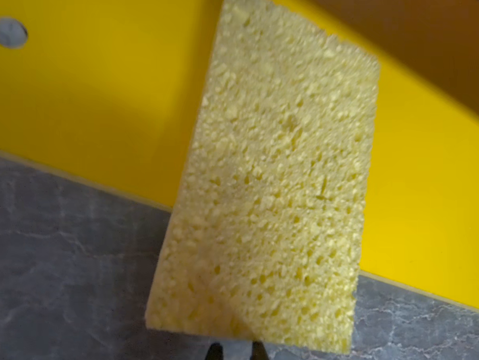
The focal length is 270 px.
From the image, estimate how long the yellow sponge seen at (256, 274) really is. Use metres. A rough figure will do. Answer in a sentence.
The true length of the yellow sponge seen at (256, 274), not its pixel size, is 0.12 m.
Find the depth of the yellow sponge seen at (256, 274). Use metres. A rough figure will do. Answer in a sentence.
The yellow sponge seen at (256, 274) is at a depth of 0.09 m.
